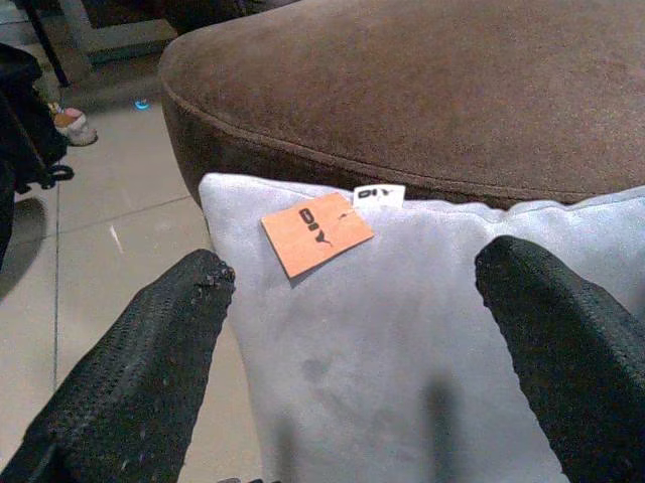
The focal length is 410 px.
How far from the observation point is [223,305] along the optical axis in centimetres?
9.9

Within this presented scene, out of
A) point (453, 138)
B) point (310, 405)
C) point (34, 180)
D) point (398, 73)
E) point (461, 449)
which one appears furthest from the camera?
point (34, 180)

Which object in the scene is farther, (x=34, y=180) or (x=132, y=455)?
(x=34, y=180)

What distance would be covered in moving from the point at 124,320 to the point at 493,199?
0.786ft

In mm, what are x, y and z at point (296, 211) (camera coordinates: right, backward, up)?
(-16, -244, 18)

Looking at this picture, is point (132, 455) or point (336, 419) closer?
point (132, 455)

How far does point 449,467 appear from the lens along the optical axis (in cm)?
21.0

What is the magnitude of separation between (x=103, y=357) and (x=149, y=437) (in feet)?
0.047

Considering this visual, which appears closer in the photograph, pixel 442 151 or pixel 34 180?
pixel 442 151

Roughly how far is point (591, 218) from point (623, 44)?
0.169 m

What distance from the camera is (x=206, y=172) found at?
0.386 meters

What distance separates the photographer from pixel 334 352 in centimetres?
21.5

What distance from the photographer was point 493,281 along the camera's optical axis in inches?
3.85

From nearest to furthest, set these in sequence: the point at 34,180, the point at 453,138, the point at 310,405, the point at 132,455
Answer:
the point at 132,455 < the point at 310,405 < the point at 453,138 < the point at 34,180

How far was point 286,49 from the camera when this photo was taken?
340mm

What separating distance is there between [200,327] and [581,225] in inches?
7.57

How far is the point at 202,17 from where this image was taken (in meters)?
0.442

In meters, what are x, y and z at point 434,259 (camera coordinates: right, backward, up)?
(0.057, -0.211, -0.009)

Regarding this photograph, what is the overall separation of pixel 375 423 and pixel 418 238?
99 millimetres

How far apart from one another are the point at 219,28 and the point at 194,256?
40.0cm

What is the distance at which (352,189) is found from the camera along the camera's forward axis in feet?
0.934

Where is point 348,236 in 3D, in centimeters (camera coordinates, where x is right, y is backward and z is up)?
(1.3, -22.7, 0.3)

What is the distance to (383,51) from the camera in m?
0.307
